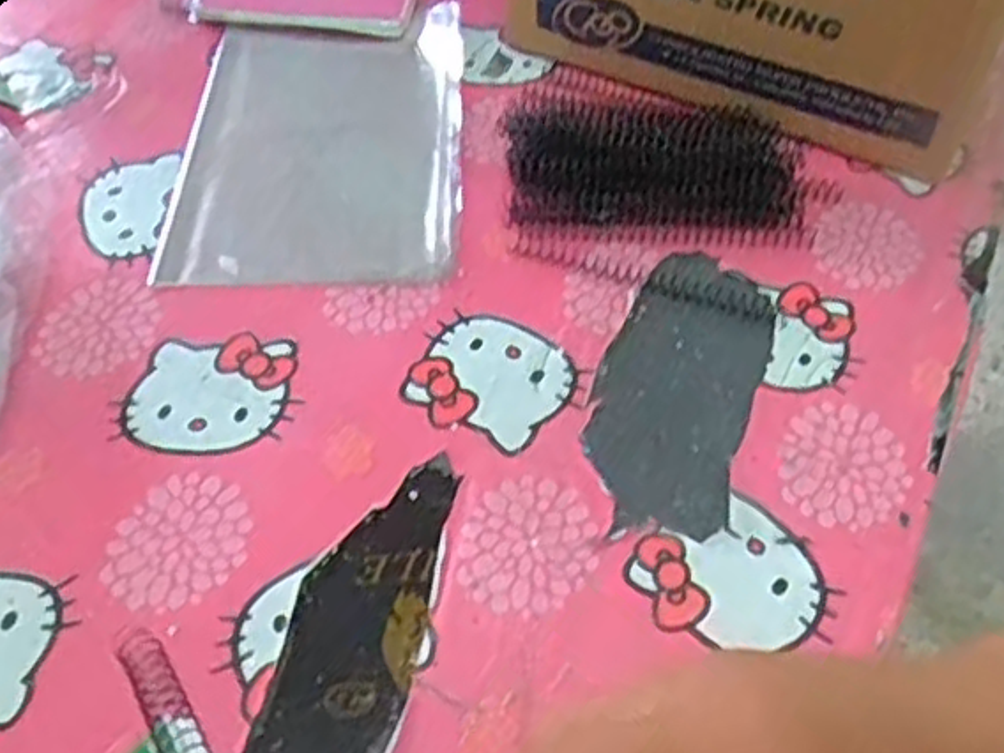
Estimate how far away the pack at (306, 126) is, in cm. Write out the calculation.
Endpoints: (167, 208), (460, 208)
Physical size ≈ 18.5 cm
Size in pixels = 460 - 167 = 293 px
Focal length ≈ 1000 px
Depth = focal length · physical size / size in pixels = 1000 · 18.5 / 293 = 63.1 cm
